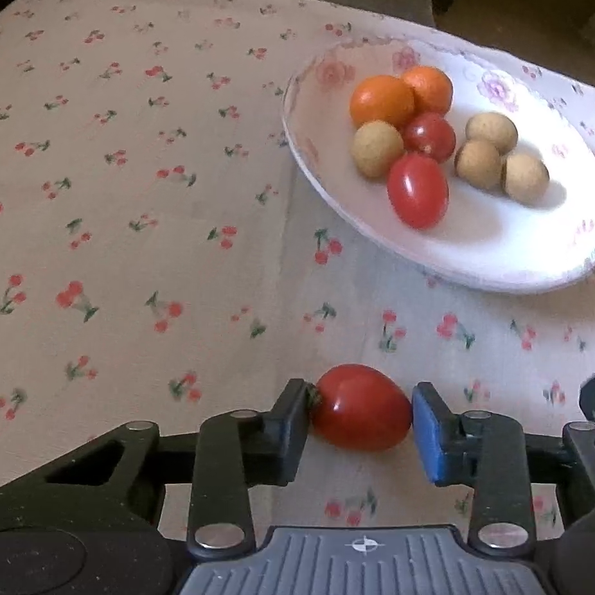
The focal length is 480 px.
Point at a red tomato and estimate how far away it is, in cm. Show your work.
Location: (358, 406)
Edge pixels: (357, 451), (368, 366)
Apparent span = √((368 - 357)² + (451 - 366)²) = 86 px
Real span ≈ 2.8 cm
Depth = focal length × real span / apparent span = 480 × 2.8 / 86 = 15.6 cm
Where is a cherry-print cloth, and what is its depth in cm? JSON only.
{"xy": [76, 207], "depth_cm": 18.7}
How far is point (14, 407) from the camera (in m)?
0.138
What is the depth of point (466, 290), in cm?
22.7
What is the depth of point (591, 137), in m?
0.344
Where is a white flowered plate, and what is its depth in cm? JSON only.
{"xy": [520, 259], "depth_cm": 23.5}
